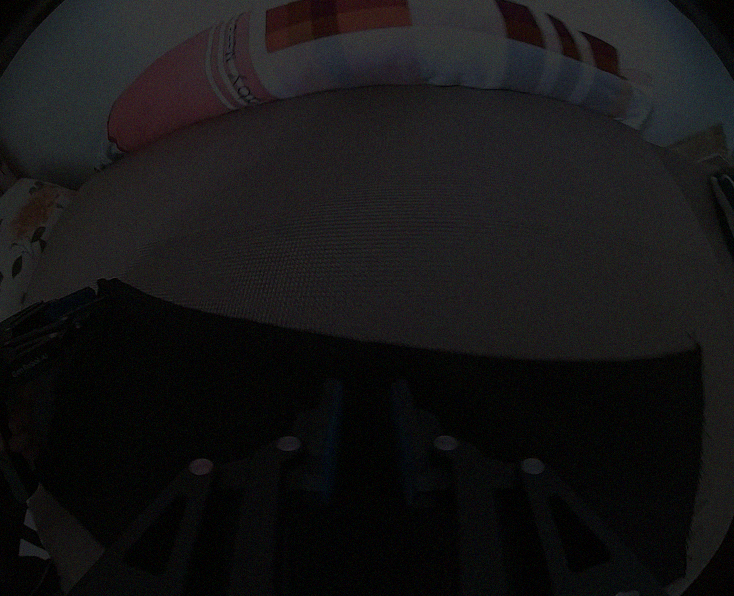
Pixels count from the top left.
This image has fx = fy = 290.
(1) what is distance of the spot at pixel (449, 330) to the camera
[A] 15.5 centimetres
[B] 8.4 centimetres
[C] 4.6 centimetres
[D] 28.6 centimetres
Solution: [A]
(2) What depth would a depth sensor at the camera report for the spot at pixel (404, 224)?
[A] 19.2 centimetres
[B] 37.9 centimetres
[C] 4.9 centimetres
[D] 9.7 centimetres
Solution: [A]
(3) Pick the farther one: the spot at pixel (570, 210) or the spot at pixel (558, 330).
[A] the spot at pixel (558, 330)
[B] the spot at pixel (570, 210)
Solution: [B]
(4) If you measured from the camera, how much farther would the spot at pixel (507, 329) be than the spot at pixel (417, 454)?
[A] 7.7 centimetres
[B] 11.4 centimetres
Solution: [A]
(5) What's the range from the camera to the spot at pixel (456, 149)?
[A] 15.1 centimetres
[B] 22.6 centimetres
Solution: [B]
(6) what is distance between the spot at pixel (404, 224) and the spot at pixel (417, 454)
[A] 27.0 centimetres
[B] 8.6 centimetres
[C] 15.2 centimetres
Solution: [C]
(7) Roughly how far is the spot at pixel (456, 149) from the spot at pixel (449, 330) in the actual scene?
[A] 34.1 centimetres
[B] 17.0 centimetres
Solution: [B]
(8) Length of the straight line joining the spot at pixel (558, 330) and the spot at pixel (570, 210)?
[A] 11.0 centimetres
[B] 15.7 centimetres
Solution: [A]
